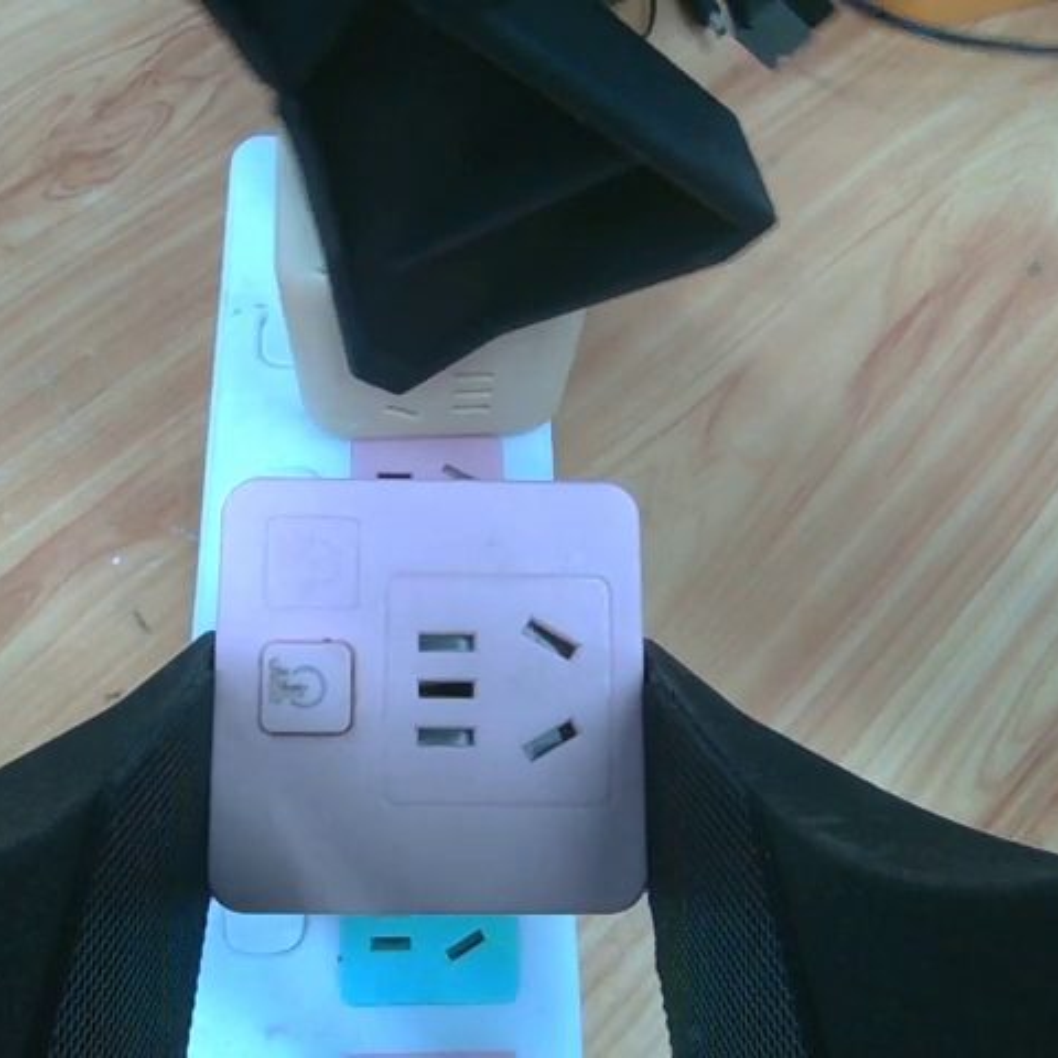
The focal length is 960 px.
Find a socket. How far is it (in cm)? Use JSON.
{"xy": [444, 803], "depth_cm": 12.4}
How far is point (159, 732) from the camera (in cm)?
10.5
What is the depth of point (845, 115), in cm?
29.3
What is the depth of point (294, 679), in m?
0.127
